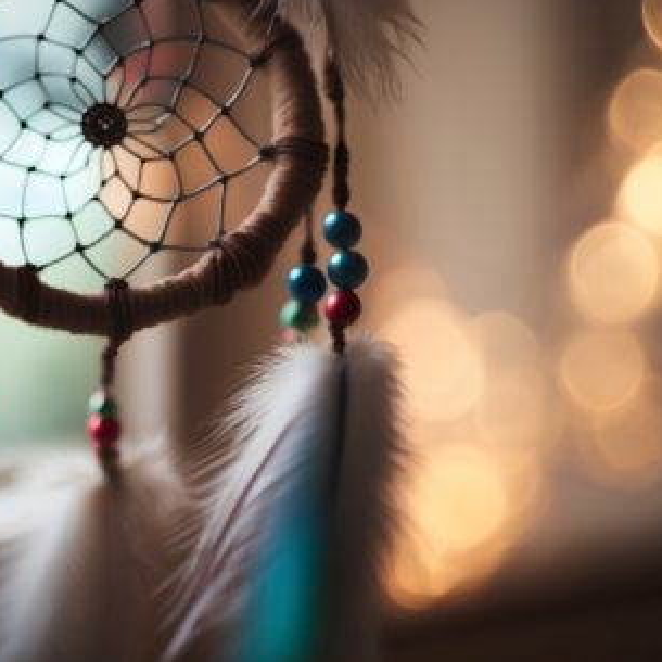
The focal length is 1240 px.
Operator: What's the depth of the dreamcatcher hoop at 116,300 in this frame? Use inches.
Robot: 10.8 in
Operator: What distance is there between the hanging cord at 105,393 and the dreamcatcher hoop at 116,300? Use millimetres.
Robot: 38 mm
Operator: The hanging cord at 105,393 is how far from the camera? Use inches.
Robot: 12.0 in
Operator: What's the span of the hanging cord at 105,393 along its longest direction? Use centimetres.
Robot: 4.8 cm
